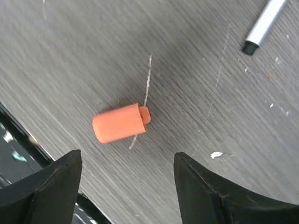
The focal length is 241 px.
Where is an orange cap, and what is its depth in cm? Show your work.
Location: (120, 124)
Endpoints: (94, 132), (150, 115)
Apparent span = √((150 - 94)² + (132 - 115)²) = 59 px
Real span ≈ 4.8 cm
Depth = focal length · real span / apparent span = 241 · 4.8 / 59 = 19.6 cm
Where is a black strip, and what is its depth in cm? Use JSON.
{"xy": [1, 108], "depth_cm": 21.7}
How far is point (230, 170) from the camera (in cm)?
20.0
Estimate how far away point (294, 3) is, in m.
0.168
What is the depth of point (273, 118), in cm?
18.7
